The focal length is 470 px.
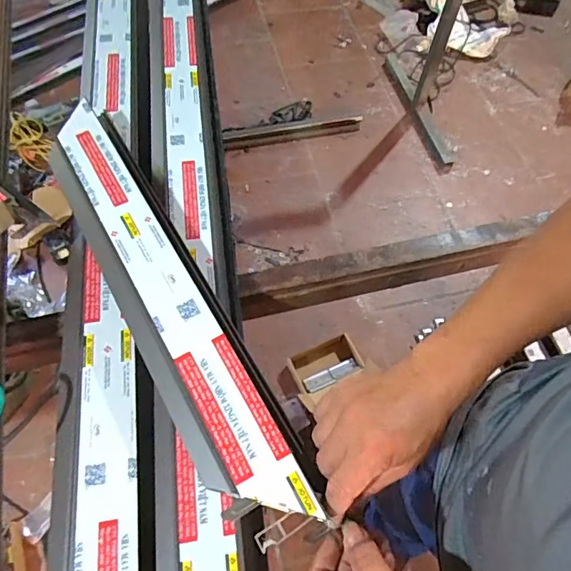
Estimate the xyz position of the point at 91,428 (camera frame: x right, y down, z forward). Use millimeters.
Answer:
(-176, 130, 431)

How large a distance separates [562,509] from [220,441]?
0.242 m

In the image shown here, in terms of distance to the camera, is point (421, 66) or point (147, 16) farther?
point (421, 66)

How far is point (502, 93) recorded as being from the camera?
1.989 meters

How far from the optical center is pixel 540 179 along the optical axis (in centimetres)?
176.7

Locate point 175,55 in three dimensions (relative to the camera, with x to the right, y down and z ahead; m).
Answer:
(-0.159, -0.332, 0.686)

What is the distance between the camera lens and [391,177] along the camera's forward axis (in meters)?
1.738

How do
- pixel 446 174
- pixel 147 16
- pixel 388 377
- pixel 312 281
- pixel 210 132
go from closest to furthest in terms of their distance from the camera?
1. pixel 388 377
2. pixel 312 281
3. pixel 210 132
4. pixel 147 16
5. pixel 446 174

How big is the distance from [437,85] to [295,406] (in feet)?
4.758

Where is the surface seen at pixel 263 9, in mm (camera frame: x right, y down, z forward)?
(-100, -1264, 2175)

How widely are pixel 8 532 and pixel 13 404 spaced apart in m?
0.305

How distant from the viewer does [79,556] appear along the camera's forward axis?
0.383 metres

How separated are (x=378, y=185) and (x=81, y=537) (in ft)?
5.025

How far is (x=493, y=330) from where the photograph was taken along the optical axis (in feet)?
1.257

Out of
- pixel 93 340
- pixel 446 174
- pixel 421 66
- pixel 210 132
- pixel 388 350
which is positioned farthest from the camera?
pixel 421 66

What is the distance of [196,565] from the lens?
0.382 meters

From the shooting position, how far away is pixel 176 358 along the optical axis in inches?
16.64

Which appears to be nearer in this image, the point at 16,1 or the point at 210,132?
the point at 210,132

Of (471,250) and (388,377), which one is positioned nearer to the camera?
(388,377)

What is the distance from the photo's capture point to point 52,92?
6.222 feet

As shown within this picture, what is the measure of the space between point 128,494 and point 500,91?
2150 mm

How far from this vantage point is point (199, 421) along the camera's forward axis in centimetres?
40.0

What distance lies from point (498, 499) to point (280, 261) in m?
1.257
